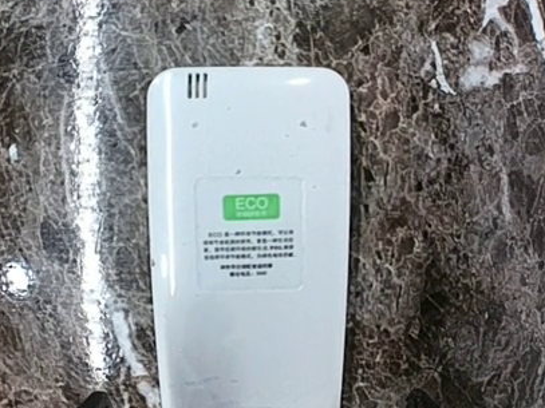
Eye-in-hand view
From where this photo was taken, how far away is the spot at 407,339?
[A] 34.5 cm
[B] 22.5 cm
[C] 14.6 cm
[C] 14.6 cm
how about the spot at 450,309, is it farther than 30 cm from the camera
[A] Yes
[B] No
[B] No
depth from camera for the spot at 103,161
[A] 13.3 cm
[B] 19.7 cm
[A] 13.3 cm
What's the distance to the spot at 260,60 from the camera position?
[A] 13.2 cm
[B] 21.8 cm
[A] 13.2 cm
How far do you reckon the spot at 260,60 is from the spot at 103,161?
[A] 5.6 cm
[B] 13.6 cm
[C] 8.7 cm
[D] 21.1 cm
[A] 5.6 cm
